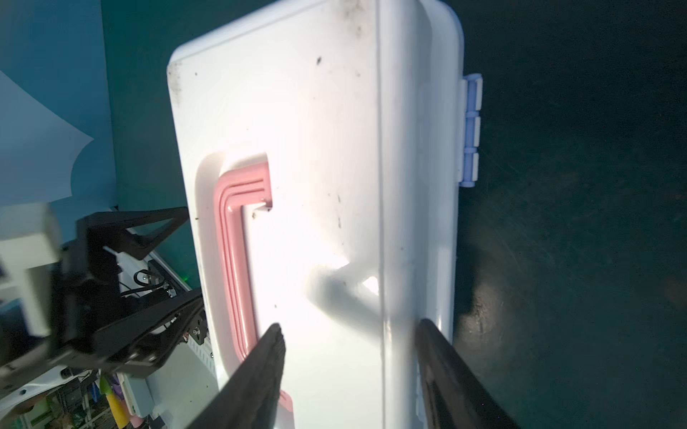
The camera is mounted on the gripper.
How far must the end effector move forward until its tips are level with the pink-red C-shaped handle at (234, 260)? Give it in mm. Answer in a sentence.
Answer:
In the gripper's forward direction, the gap from the tips to the pink-red C-shaped handle at (234, 260) measures 37mm.
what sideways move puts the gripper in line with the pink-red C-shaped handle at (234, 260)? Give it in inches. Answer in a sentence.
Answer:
Relative to the jaws, the side-to-side position of the pink-red C-shaped handle at (234, 260) is 2in to the left.
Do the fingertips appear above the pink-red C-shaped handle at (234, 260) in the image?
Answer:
No.
